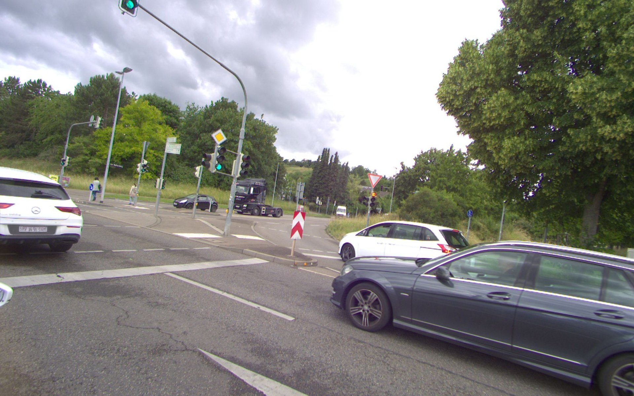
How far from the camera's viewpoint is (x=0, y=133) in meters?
55.9

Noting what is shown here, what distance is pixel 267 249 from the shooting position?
9794 millimetres

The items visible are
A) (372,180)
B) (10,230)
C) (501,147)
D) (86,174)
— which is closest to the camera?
(10,230)

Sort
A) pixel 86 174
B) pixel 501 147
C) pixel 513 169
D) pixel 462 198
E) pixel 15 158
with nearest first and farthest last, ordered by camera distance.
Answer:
pixel 501 147 < pixel 513 169 < pixel 462 198 < pixel 86 174 < pixel 15 158

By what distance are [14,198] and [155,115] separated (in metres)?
50.3

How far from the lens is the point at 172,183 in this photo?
49.4 metres

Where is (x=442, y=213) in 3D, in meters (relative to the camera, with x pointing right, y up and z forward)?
(10.09, -0.53, 26.38)

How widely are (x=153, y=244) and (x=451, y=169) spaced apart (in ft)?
103

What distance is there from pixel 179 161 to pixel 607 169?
57356 mm

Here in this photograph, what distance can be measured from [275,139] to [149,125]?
22.7 m

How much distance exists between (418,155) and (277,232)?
112ft

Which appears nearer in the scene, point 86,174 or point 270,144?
point 86,174

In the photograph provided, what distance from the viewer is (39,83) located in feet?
182

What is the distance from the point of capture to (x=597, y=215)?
10.2m

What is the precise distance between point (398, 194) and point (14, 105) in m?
64.8

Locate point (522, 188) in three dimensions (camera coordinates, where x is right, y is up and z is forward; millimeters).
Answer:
(7368, 627, 11767)

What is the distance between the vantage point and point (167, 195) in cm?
4193

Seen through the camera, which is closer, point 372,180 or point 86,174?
point 372,180

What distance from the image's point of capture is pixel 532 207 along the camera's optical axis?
38.7 ft

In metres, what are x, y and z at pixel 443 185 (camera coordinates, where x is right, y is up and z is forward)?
(12.72, 2.12, 33.20)

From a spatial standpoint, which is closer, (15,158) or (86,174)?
(86,174)

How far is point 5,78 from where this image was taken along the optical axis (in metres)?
70.3

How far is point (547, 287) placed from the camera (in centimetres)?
346
